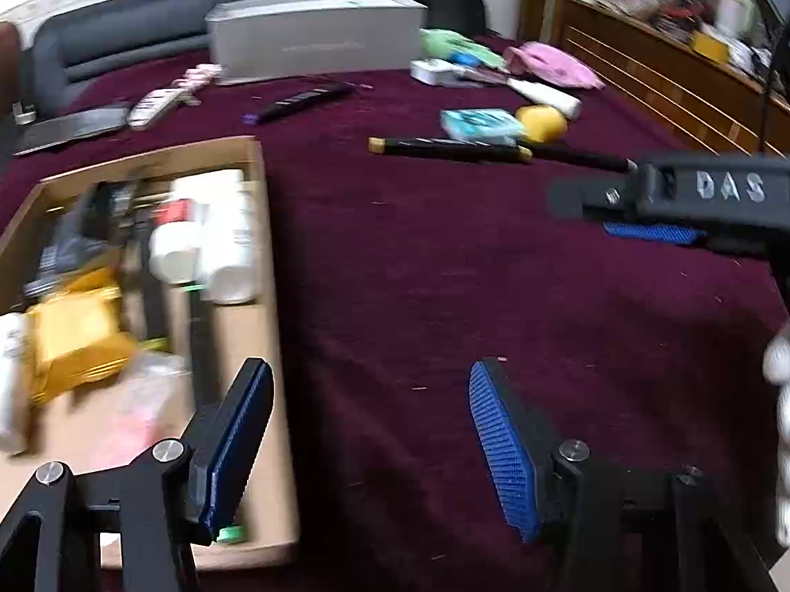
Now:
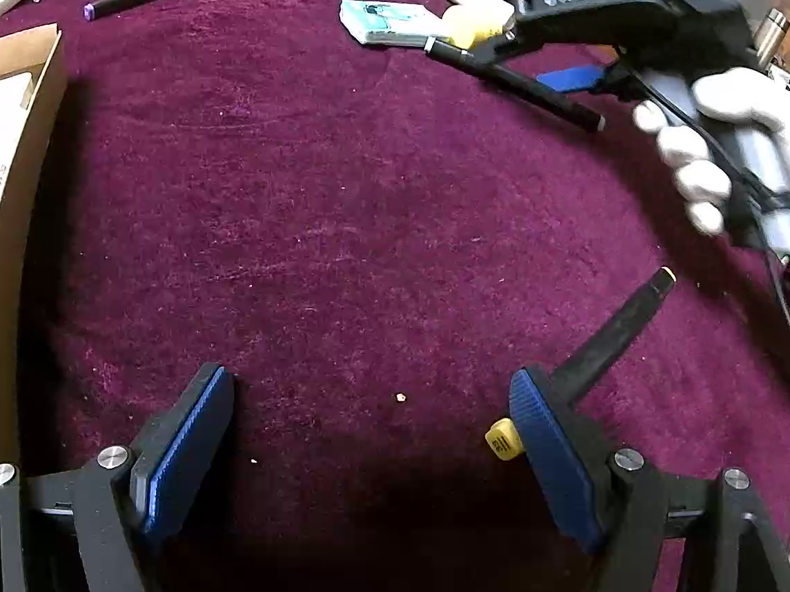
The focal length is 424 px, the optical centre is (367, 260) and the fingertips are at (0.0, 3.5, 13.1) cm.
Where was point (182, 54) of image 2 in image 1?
[338, 158]
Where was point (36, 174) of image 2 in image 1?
[269, 237]
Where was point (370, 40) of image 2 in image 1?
[468, 142]
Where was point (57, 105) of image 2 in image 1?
[266, 193]
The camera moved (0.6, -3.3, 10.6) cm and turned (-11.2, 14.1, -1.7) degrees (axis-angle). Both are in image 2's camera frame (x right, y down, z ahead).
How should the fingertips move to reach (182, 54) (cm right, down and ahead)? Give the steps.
Same point in image 1: (338, 158)
Lens distortion: too large to triangulate
Estimated depth: about 22.1 cm
Right of the camera: about -11.4 cm
Down from the camera: about -12.7 cm
Offset = (right, down, depth) - fingertips = (-11.4, -12.7, 22.1) - (0.0, 3.5, 13.1) = (-11.4, -16.2, 9.0) cm
If I closed now, would that point be between the fingertips? no
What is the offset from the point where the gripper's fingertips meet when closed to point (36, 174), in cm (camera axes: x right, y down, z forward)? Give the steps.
Same point in image 1: (269, 237)
Lens distortion: too large to triangulate
Estimated depth: about 13.4 cm
Right of the camera: about -13.8 cm
Down from the camera: about -3.6 cm
Offset = (right, down, depth) - fingertips = (-13.8, -3.6, 13.4) - (0.0, 3.5, 13.1) = (-13.8, -7.1, 0.3) cm
If I closed now, would that point be between the fingertips? no
